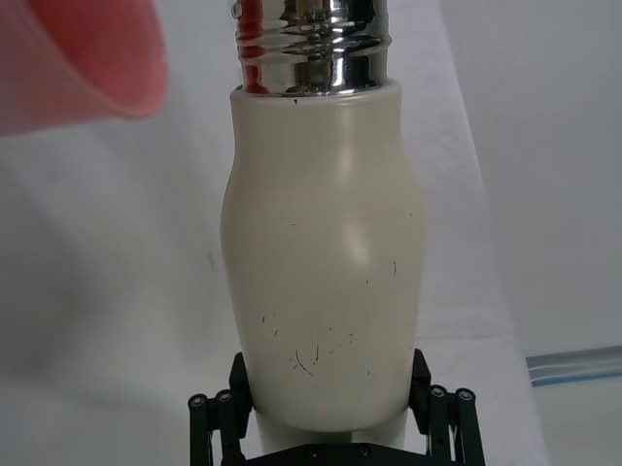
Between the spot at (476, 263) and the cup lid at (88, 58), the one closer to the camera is the cup lid at (88, 58).
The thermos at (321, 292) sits 11 cm from the camera.
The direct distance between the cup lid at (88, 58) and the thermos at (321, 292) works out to 11 cm.
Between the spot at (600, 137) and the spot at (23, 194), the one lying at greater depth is the spot at (600, 137).
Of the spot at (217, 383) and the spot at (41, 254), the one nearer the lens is the spot at (41, 254).
